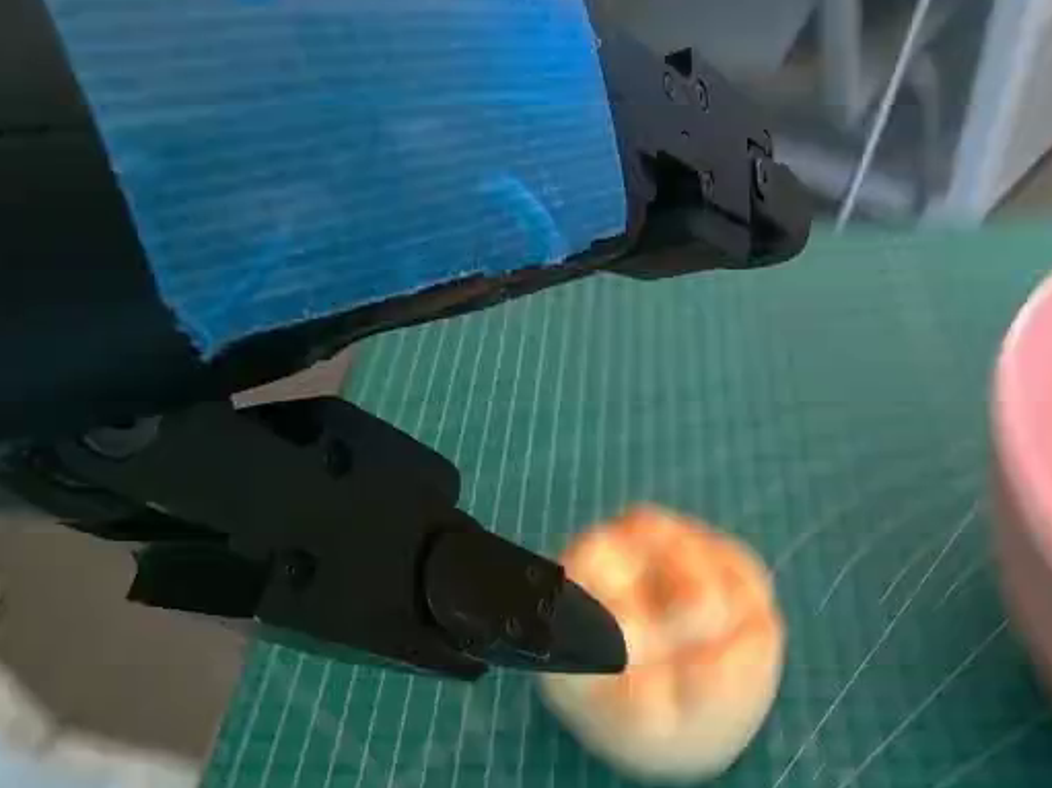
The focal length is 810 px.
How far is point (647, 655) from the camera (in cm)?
21.7
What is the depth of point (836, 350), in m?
0.363
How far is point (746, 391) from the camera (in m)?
0.347
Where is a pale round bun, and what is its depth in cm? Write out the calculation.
Location: (686, 591)
Opposite edges: (644, 779), (688, 519)
Size in pixels = √((688 - 644)² + (779 - 519)²) = 264 px
True size ≈ 7.4 cm
Depth = focal length · true size / size in pixels = 810 · 7.4 / 264 = 22.7 cm
